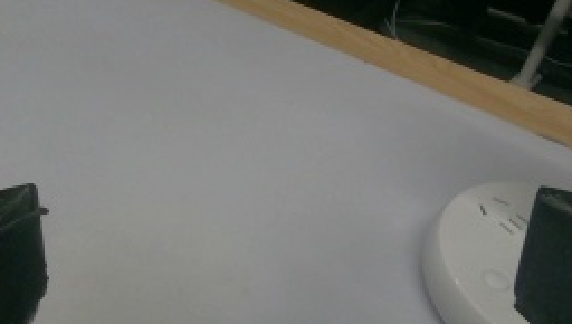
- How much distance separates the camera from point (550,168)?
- Somewhere near 34.9 cm.
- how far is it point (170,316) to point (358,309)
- Looks like 9.2 cm.
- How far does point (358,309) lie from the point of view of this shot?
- Looks like 24.4 cm.
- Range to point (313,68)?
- I'd say 41.7 cm.
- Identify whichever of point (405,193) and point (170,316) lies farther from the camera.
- I think point (405,193).
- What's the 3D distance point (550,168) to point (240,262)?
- I get 22.7 cm.
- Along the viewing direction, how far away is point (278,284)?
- That's 24.8 cm.
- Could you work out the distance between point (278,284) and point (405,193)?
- Approximately 11.0 cm.
